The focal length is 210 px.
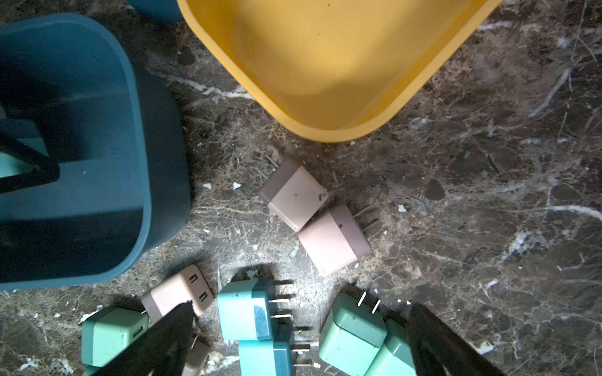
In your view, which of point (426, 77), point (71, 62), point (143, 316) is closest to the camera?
point (426, 77)

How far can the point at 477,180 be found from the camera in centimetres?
17.6

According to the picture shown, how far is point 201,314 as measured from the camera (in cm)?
18.2

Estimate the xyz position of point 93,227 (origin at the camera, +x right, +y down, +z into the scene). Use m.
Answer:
(-0.203, 0.034, 0.209)

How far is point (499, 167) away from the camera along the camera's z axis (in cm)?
17.4

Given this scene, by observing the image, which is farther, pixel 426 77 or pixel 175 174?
pixel 175 174

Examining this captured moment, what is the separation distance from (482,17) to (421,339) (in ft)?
0.496

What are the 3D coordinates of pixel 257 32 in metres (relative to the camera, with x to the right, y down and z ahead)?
(-0.035, -0.129, 0.185)

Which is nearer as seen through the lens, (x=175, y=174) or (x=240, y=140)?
(x=175, y=174)

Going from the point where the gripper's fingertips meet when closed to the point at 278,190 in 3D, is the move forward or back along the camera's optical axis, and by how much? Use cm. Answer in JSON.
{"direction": "forward", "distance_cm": 7.1}

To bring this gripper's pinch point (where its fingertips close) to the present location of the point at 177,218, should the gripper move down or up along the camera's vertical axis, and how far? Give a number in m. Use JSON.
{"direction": "up", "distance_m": 0.030}

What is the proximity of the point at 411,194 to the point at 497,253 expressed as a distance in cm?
8.4

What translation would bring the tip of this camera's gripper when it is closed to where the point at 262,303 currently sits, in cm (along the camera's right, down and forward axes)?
(-3.0, 3.5, 7.7)

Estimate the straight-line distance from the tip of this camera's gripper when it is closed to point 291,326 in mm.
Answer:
121

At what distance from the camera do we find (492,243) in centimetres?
17.7

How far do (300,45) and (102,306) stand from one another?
1.010ft

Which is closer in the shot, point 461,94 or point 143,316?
point 461,94

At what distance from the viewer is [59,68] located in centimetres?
17.3

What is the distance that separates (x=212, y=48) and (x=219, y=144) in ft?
0.274

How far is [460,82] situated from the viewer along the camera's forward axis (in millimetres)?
174

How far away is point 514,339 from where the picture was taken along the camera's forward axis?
177 millimetres

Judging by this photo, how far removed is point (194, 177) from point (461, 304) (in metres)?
0.261

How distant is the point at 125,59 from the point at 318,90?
135mm

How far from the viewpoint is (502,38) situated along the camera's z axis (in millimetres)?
169

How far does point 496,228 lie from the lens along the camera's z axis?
0.176 m

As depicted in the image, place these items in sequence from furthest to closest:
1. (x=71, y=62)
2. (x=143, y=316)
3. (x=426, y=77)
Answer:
(x=143, y=316) → (x=71, y=62) → (x=426, y=77)

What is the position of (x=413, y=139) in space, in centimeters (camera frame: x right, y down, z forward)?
(9.9, -4.1, 18.0)
